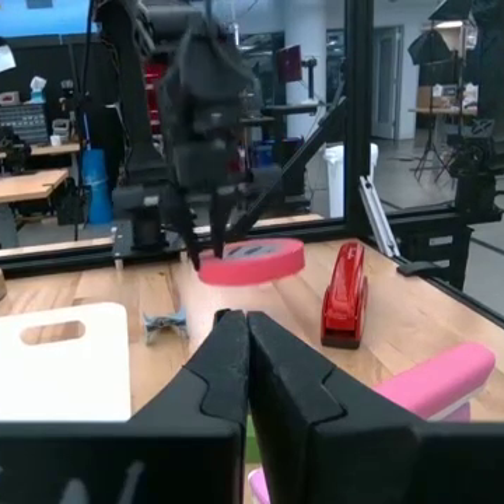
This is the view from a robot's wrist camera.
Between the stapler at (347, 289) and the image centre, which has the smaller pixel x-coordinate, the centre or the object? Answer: The centre
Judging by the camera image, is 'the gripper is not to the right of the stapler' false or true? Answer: True
